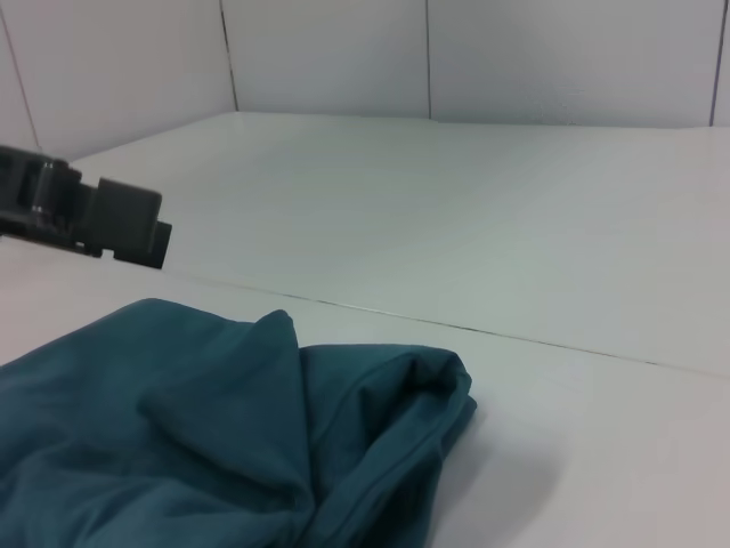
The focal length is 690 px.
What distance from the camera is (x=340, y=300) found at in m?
0.518

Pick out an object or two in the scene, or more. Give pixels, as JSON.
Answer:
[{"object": "shirt", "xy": [218, 434]}]

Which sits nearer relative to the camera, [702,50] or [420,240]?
[420,240]

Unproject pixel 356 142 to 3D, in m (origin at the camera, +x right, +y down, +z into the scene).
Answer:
(-0.022, -0.193, 0.993)

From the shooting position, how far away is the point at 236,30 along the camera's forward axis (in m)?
1.193

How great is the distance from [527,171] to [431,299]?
0.340 meters

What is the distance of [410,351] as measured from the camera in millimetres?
361

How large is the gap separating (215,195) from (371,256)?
284 millimetres

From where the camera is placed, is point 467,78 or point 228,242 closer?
point 228,242

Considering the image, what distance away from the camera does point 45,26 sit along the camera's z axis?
946 millimetres

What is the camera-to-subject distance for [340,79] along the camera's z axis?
112.7 cm

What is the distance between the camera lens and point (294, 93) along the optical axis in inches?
46.63

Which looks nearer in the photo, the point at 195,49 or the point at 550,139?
the point at 550,139

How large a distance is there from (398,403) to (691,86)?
0.716m

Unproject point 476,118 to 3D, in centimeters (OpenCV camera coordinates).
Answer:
(15.6, -23.6, 103.3)

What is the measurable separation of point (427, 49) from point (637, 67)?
0.980 feet

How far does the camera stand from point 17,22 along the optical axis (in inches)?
35.96

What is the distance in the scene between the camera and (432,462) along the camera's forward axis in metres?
0.328
